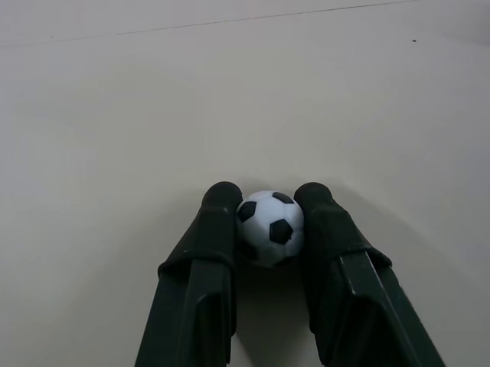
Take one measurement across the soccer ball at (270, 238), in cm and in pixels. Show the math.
True size ≈ 2.0 cm
Endpoints: (270, 191), (270, 267)
Size in pixels = 267 - 191 = 76 px
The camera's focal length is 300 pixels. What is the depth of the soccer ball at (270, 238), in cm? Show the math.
Depth = focal length * true size / size in pixels = 300 * 2.0 / 76 = 7.9 cm
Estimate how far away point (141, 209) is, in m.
0.106
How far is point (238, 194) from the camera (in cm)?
8.7
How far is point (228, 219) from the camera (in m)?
0.071
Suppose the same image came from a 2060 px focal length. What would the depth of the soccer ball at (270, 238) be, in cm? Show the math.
Depth = focal length * true size / size in pixels = 2060 * 2.0 / 76 = 54.2 cm
